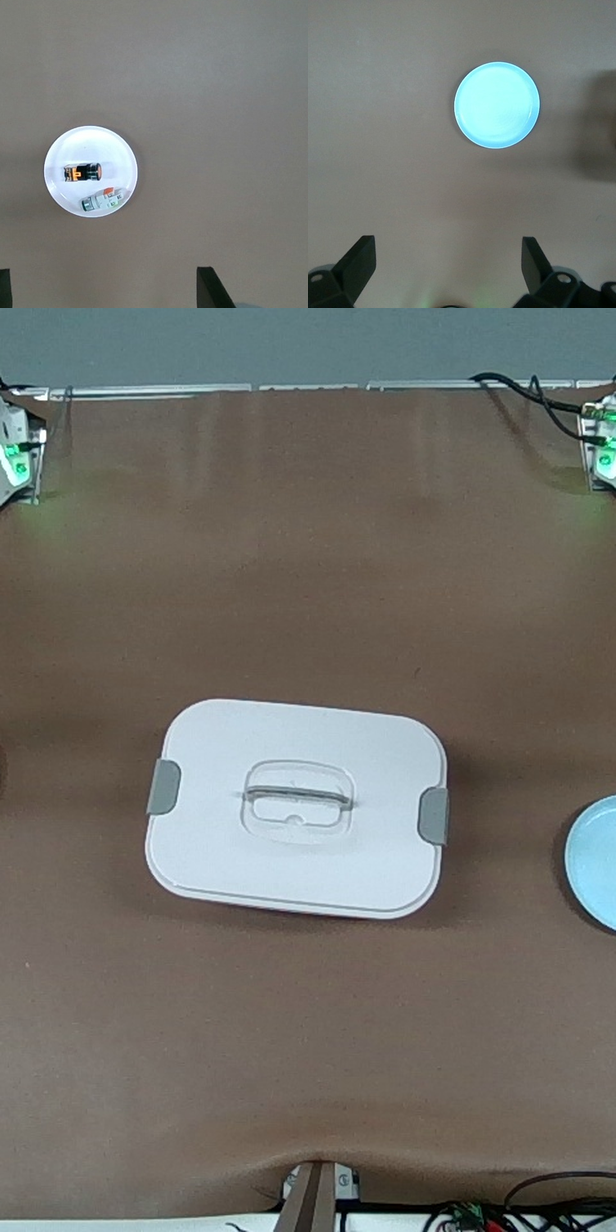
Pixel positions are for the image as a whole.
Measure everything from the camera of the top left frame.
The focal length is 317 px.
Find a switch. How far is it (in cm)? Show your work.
Pixel: (83, 172)
Edges: (64, 172), (100, 171)
Size in the image = √((100 - 64)² + (172 - 171)²) = 36 px
Actual size ≈ 7.0 cm
Depth = focal length · actual size / size in the image = 317 · 7.0 / 36 = 61.6 cm
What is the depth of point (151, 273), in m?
0.679
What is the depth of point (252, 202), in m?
0.649
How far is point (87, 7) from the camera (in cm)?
58.8
